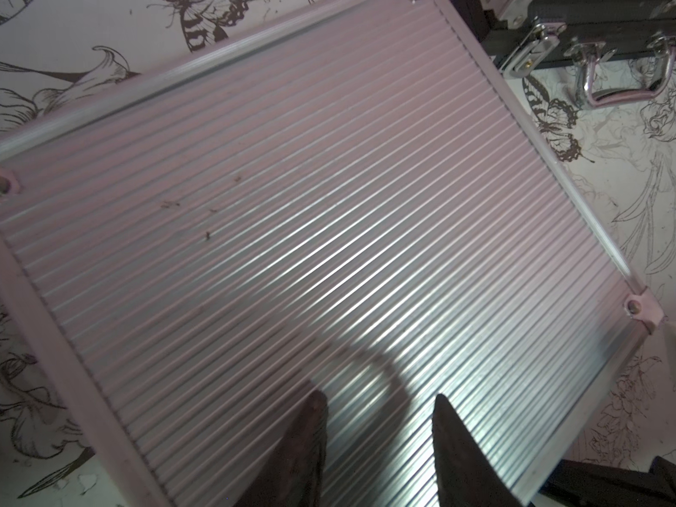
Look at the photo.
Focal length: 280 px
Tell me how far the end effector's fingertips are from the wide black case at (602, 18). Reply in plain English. 26.8 centimetres from the fingertips.
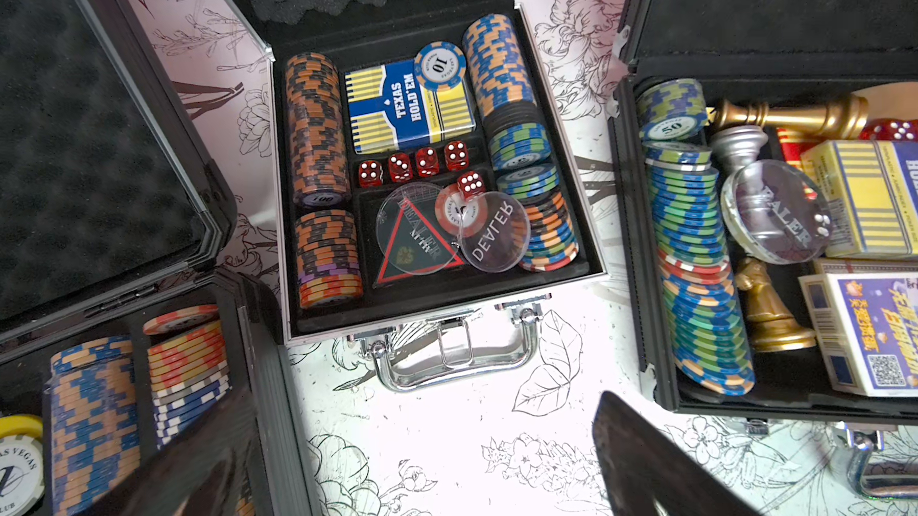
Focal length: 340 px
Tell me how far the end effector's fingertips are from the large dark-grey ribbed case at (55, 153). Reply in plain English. 24.1 centimetres from the fingertips.
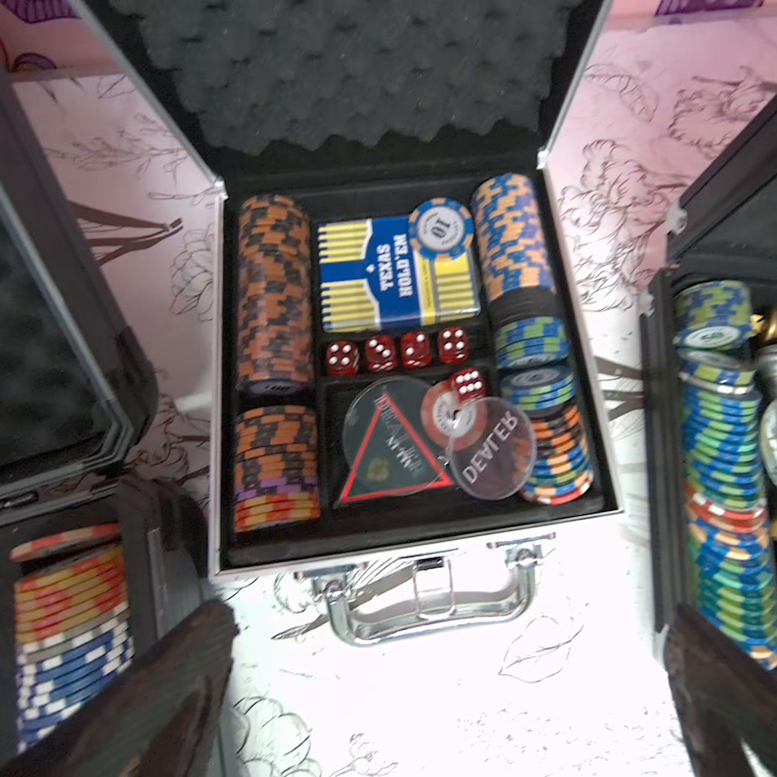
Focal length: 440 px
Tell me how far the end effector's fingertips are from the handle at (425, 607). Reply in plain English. 14.9 centimetres from the fingertips.
